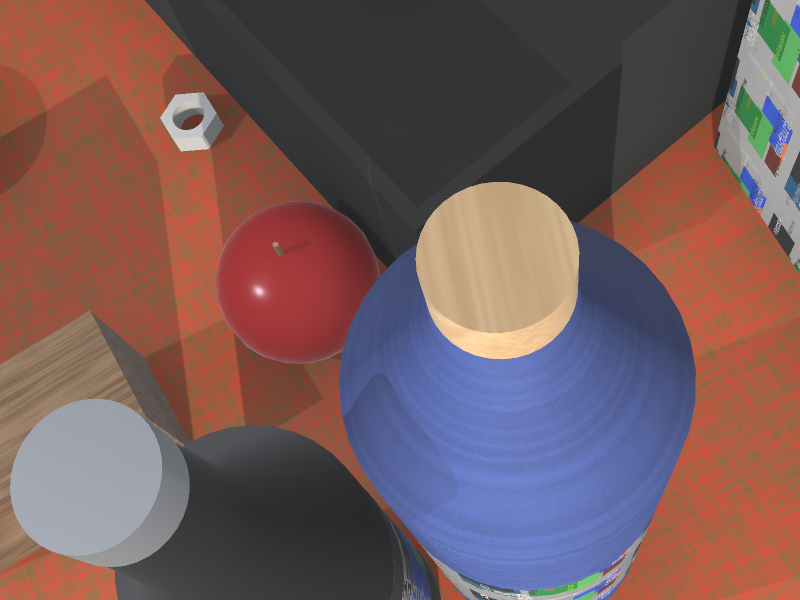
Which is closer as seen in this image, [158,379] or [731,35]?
[731,35]

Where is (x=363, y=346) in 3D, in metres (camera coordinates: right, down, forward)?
(-0.009, 0.011, 0.273)

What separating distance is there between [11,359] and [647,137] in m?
0.30

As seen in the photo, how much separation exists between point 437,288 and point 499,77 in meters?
0.38

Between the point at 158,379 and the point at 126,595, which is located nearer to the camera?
the point at 126,595

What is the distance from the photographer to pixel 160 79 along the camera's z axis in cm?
60.4

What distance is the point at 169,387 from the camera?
54.3cm

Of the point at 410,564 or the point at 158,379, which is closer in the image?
the point at 410,564

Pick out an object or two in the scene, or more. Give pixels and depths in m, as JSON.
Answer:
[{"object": "bottle", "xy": [519, 396], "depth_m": 0.231}]

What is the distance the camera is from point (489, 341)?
20.9cm

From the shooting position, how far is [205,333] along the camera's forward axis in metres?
0.55

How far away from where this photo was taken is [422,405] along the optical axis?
24.6cm

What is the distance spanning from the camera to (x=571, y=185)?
1.639 ft

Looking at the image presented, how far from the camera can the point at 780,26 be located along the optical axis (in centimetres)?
42.5

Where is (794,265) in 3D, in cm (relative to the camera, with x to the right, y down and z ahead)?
(18.1, -1.6, 52.1)

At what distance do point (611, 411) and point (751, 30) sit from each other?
26.0 cm

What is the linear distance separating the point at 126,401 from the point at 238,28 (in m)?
0.16

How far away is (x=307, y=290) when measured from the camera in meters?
0.48
